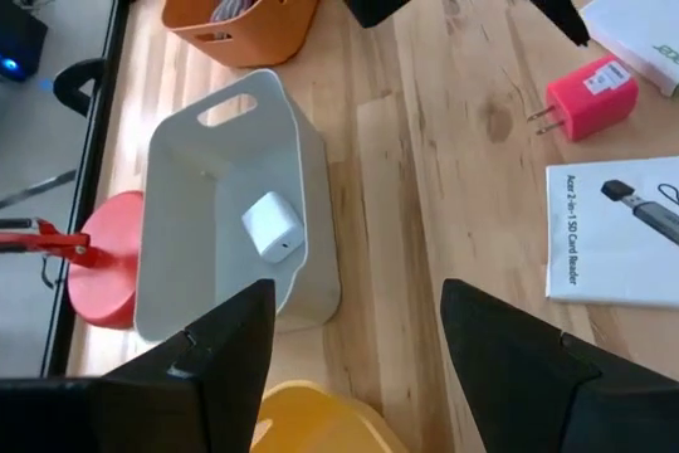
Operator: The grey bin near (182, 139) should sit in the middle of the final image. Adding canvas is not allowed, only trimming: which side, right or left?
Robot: right
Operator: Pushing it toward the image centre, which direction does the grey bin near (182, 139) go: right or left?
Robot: right
